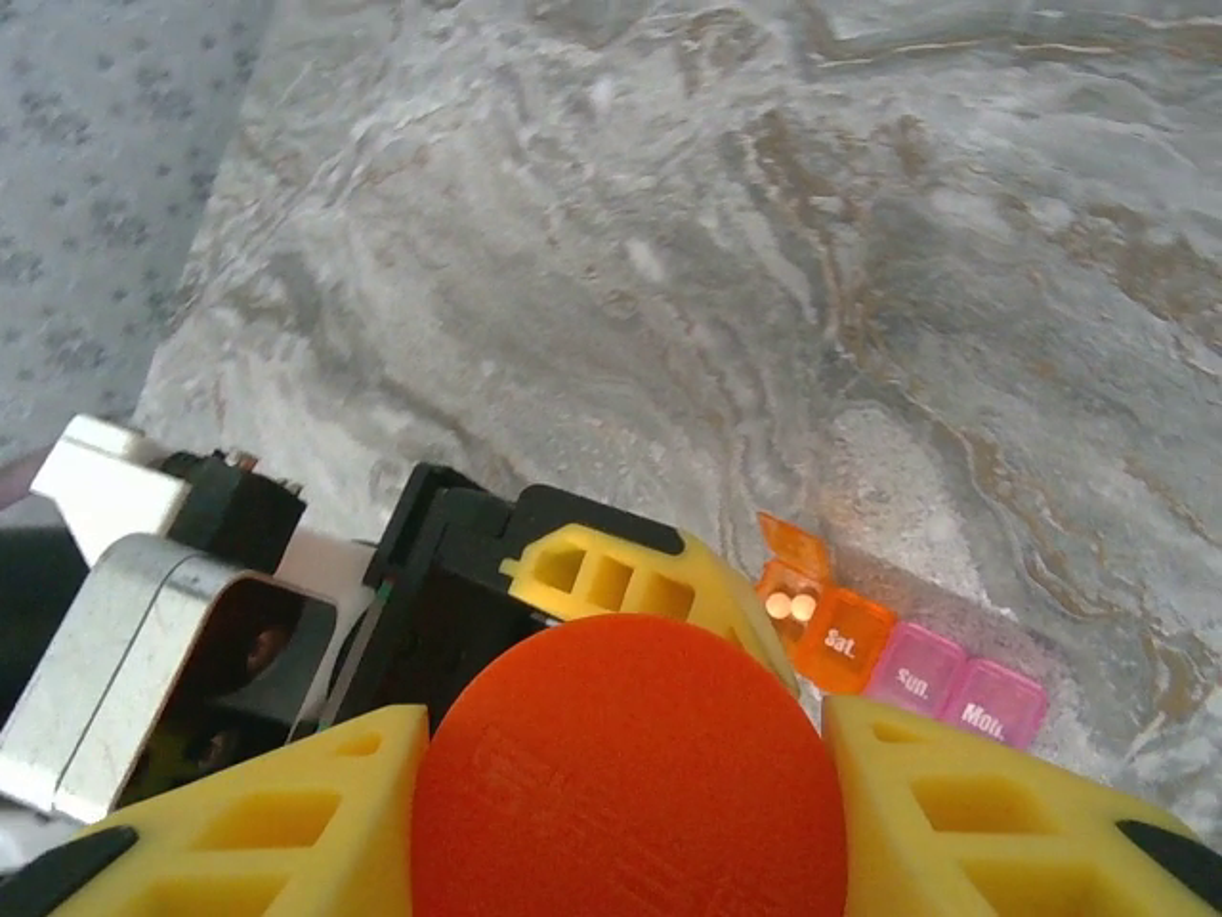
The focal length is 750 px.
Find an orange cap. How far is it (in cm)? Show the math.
Position in the image: (625, 768)
Edge pixels: (422, 766), (831, 766)
Apparent span = 831 - 422 = 409 px
Real span ≈ 4.5 cm
Depth = focal length · real span / apparent span = 750 · 4.5 / 409 = 8.3 cm
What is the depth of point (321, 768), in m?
0.075
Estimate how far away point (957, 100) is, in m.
0.327
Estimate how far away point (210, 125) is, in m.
0.664
